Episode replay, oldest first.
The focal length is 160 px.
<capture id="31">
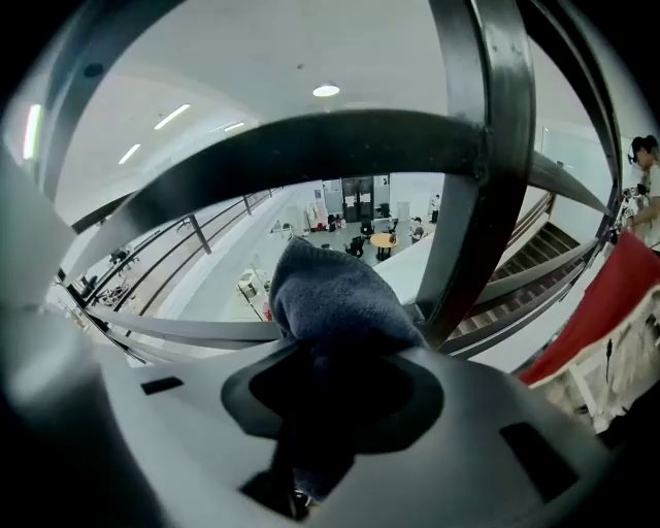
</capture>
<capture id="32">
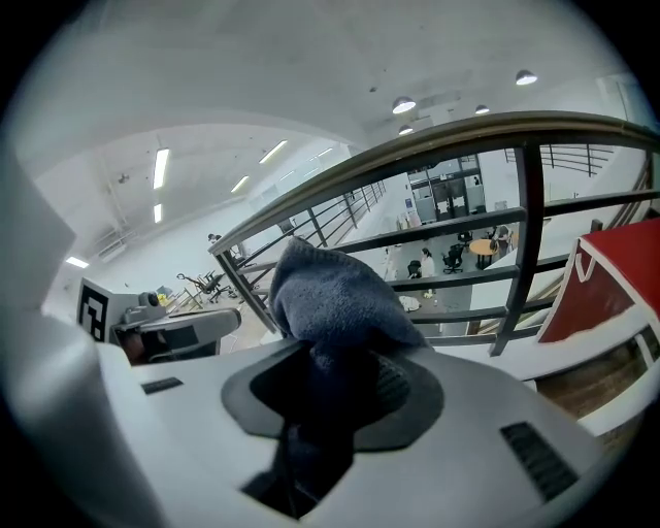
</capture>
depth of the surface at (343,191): 1.5 feet
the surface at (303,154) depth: 17.2 feet
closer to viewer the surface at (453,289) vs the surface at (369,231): the surface at (369,231)
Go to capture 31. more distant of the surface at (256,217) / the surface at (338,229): the surface at (338,229)
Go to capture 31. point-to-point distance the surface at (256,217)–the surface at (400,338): 9.7 feet
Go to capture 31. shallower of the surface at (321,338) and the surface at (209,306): the surface at (321,338)
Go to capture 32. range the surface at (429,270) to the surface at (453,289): 4.6 feet
